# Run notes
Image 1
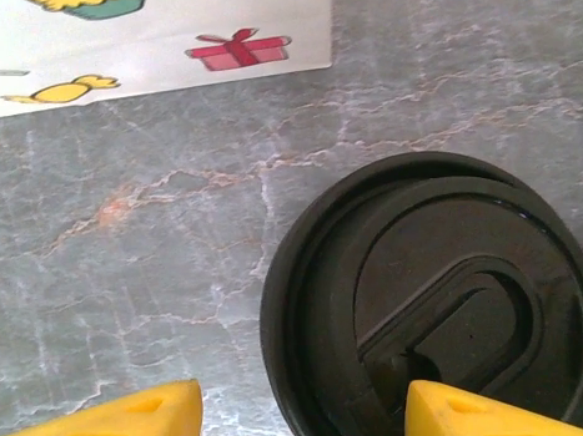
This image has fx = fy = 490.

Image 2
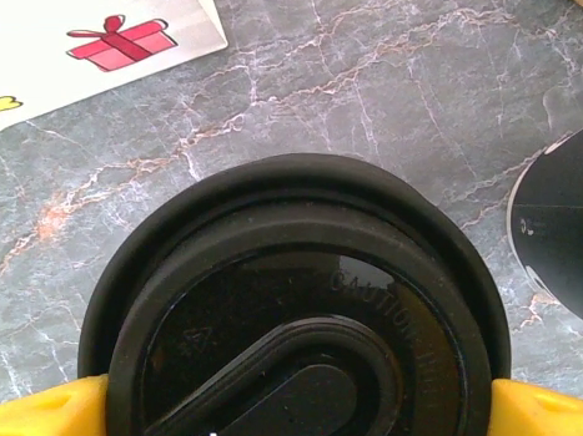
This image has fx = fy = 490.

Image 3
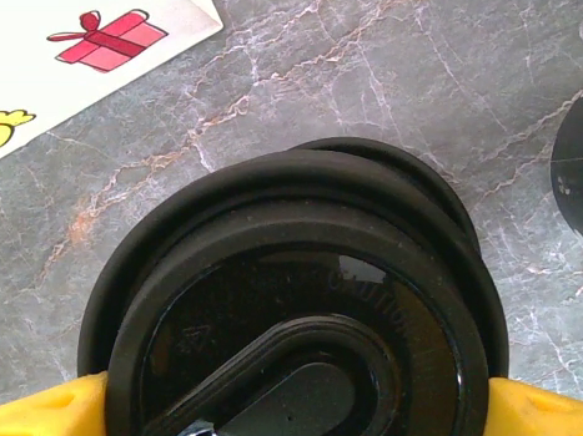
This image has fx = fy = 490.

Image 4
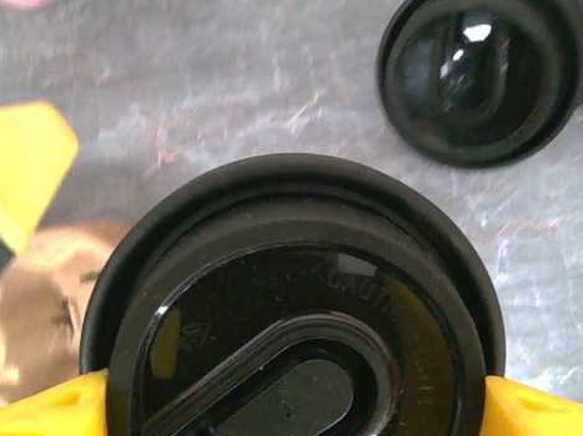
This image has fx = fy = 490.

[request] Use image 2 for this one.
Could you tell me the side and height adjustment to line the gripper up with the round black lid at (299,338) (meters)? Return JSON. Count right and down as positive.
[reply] {"right_m": -0.001, "down_m": -0.018}
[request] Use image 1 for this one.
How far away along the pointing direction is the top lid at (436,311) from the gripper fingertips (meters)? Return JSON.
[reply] {"result_m": 0.022}
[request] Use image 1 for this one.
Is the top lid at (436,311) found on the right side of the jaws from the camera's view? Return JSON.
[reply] {"result": true}
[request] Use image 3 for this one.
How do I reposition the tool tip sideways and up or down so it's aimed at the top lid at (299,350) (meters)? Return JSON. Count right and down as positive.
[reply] {"right_m": -0.001, "down_m": -0.014}
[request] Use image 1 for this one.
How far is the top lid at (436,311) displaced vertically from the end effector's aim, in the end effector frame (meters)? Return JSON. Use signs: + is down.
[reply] {"down_m": -0.006}
